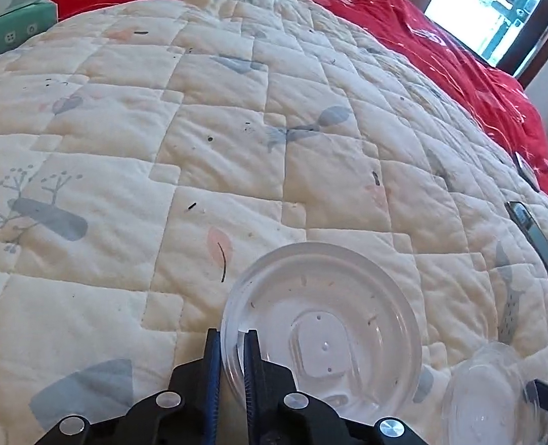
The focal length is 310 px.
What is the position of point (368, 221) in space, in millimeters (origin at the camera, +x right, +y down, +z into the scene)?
(61, -2, 195)

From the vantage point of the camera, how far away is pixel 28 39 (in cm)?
22.6

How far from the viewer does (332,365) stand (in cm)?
12.7

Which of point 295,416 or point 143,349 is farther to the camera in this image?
point 143,349

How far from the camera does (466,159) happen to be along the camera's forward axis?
1.032 feet

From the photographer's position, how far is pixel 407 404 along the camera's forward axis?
120 mm

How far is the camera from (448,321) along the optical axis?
170 millimetres

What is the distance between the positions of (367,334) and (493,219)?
8.22 inches

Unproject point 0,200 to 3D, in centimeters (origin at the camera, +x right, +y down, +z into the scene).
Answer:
(-13.3, -1.6, 11.0)

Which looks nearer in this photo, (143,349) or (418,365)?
(143,349)

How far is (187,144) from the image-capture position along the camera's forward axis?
0.593 ft

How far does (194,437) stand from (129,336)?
5.9 cm

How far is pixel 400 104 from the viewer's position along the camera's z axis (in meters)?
0.324

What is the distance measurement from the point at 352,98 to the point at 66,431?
315mm

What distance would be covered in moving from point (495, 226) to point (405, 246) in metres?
0.131

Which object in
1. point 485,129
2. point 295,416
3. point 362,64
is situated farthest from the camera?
point 485,129

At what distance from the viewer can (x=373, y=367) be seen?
0.130 meters

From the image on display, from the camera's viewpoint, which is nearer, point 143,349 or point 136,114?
point 143,349

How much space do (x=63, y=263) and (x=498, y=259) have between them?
0.976 ft

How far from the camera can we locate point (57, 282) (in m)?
0.102

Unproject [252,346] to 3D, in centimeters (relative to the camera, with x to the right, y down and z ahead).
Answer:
(-0.7, 4.3, 10.3)

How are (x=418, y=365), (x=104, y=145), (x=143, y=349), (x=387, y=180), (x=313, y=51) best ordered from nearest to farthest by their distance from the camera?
1. (x=143, y=349)
2. (x=418, y=365)
3. (x=104, y=145)
4. (x=387, y=180)
5. (x=313, y=51)

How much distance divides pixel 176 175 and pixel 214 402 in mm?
123
